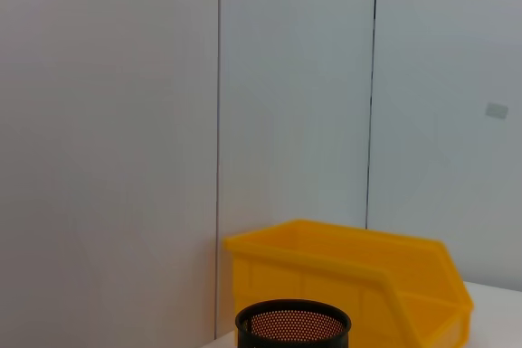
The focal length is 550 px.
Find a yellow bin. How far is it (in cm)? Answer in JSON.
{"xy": [429, 298], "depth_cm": 57.5}
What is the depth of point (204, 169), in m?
0.567
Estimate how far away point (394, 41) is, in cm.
90.6
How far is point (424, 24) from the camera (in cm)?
88.2
